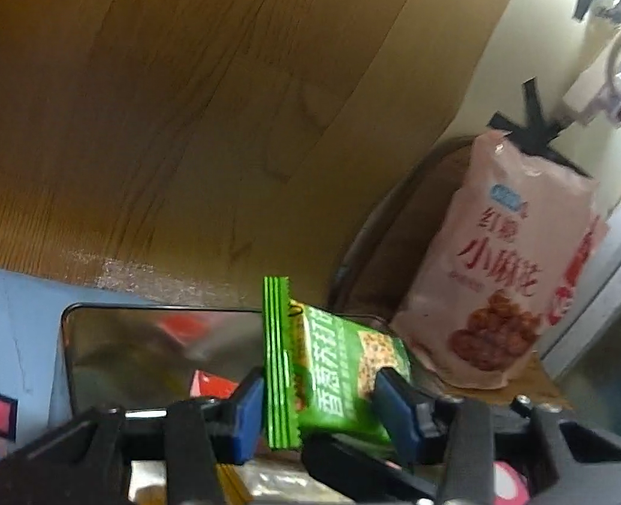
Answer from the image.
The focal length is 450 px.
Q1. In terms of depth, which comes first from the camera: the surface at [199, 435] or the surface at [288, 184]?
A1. the surface at [199, 435]

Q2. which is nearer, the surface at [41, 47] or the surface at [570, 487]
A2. the surface at [570, 487]

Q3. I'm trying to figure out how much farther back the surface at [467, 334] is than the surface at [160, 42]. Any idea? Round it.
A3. 0.14 m

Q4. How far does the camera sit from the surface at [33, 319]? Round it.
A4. 0.24 m

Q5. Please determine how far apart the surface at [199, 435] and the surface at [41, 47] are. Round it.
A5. 0.26 m

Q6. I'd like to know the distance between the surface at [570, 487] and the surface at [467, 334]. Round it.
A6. 0.35 m

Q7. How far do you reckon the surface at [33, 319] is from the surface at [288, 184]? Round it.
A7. 0.21 m

